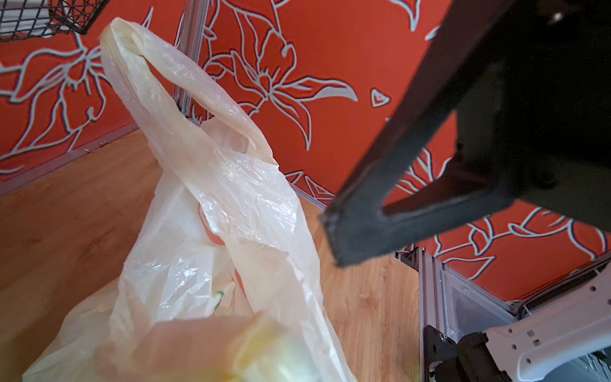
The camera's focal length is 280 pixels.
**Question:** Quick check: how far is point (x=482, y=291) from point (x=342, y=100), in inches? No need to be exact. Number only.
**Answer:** 23

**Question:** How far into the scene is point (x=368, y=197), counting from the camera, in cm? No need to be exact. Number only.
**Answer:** 7

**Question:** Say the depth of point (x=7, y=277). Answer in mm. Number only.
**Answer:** 320

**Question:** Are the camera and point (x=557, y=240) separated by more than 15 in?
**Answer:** yes

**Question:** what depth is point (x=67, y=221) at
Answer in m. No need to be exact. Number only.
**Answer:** 0.40

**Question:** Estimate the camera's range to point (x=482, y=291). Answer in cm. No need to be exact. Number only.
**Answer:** 75

